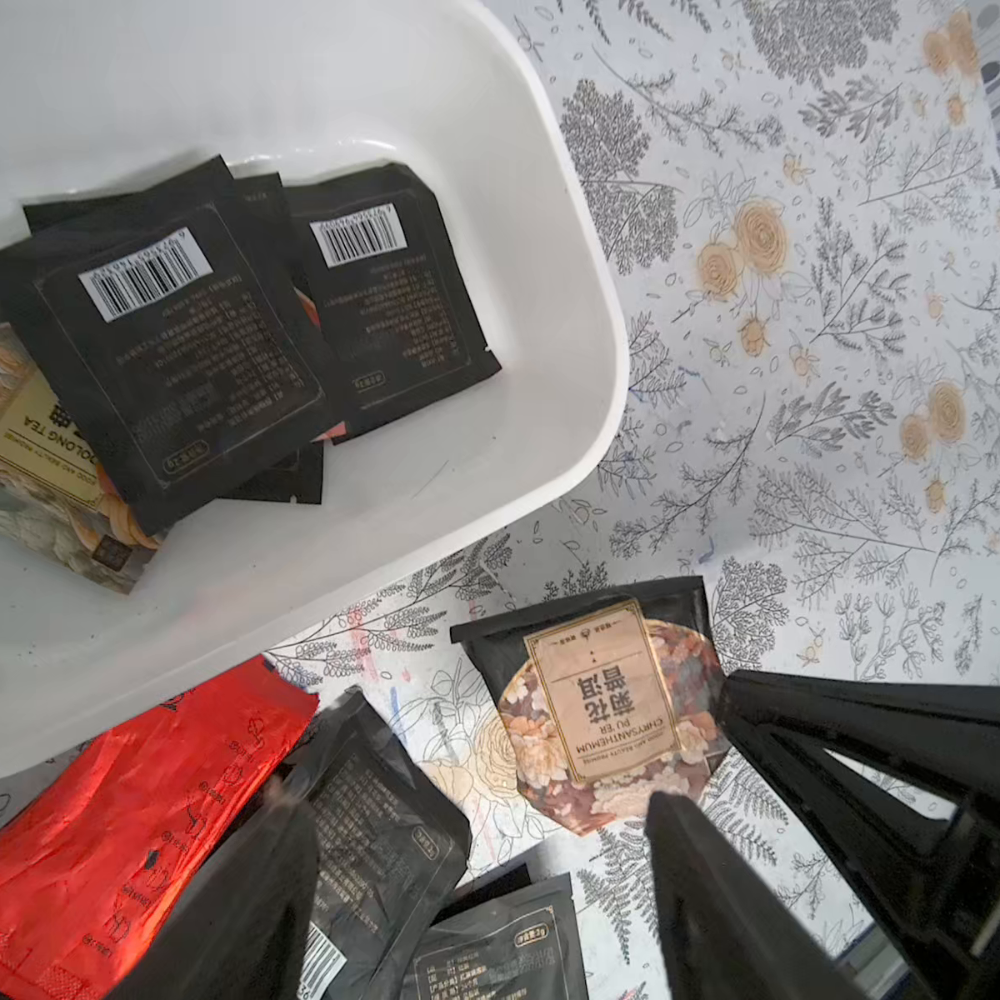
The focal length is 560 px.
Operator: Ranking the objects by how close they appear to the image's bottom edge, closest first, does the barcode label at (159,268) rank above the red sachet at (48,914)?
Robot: no
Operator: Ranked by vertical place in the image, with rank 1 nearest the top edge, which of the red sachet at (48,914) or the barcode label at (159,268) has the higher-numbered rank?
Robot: the red sachet
